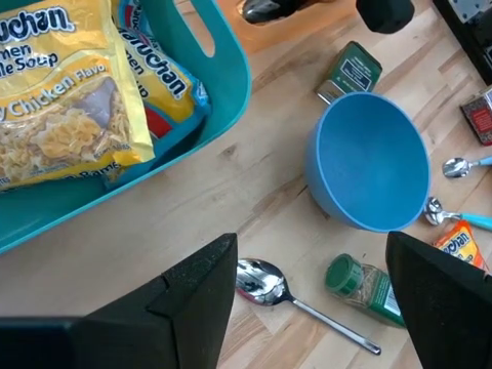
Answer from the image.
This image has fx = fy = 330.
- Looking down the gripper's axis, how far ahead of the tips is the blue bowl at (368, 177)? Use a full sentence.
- For the fingertips to be even with the blue bowl at (368, 177), the arm must advance 29.2 centimetres.
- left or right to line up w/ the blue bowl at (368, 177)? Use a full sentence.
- Aligning the TCP with the blue bowl at (368, 177) requires a shift to the right.
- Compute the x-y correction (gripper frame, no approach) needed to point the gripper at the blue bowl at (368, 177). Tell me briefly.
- Go 9.3 centimetres to the right and 7.3 centimetres down.
